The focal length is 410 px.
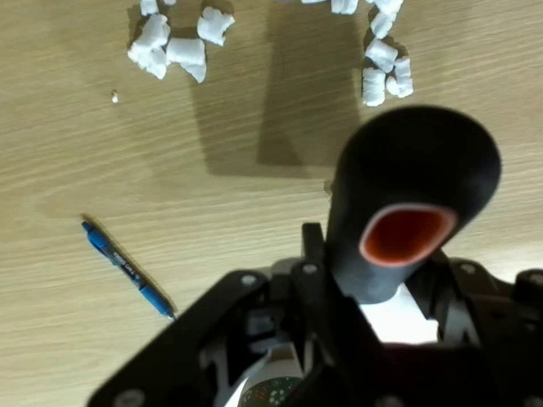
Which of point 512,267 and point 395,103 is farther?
point 512,267

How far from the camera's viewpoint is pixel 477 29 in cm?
32.5

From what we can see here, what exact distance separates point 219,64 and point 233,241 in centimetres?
16.9

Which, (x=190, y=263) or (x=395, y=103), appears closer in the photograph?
(x=395, y=103)

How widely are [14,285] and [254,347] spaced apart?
1.419ft

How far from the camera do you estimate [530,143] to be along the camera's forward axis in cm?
36.2

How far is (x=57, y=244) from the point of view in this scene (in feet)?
1.408

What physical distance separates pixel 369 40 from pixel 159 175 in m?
0.219

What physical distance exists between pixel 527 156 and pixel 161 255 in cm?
36.1

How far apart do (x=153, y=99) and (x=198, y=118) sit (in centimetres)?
4.1

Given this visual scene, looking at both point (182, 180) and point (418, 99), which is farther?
point (182, 180)

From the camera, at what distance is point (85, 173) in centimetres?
39.4

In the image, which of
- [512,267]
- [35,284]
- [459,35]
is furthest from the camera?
[35,284]

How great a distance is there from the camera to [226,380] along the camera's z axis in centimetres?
10.7

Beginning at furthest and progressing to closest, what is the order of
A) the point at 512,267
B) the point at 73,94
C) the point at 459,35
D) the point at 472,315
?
the point at 512,267, the point at 73,94, the point at 459,35, the point at 472,315

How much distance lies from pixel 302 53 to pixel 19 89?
9.54 inches

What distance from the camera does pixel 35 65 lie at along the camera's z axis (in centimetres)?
35.3

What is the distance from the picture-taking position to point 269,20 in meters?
0.330

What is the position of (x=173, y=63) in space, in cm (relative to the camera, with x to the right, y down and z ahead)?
(-8.1, -11.6, 34.8)

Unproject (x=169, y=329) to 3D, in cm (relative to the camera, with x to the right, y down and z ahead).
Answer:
(-2.4, 3.0, 9.8)

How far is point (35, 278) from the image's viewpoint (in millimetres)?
449

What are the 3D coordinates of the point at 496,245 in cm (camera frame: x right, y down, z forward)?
(22.4, 4.1, 40.5)

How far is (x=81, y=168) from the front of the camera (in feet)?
1.286
